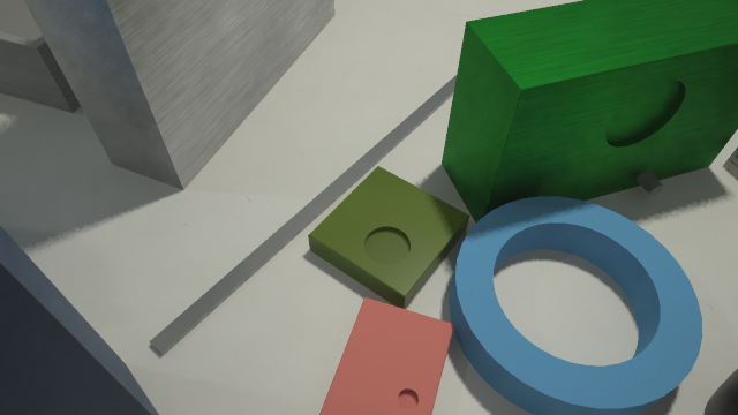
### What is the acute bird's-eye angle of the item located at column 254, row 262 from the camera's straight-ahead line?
38 deg.

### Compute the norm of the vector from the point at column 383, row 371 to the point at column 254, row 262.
9.2 cm.

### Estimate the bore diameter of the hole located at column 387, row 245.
2.4 cm.

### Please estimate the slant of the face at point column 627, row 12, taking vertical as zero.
90 deg.

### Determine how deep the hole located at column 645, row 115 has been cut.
0.5 cm.

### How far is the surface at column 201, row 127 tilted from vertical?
0 deg.

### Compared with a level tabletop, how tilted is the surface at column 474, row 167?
90 deg.

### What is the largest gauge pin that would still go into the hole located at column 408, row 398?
0.9 cm.

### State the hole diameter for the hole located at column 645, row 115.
4.3 cm.

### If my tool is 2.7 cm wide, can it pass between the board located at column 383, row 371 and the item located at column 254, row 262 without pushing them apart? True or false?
True.

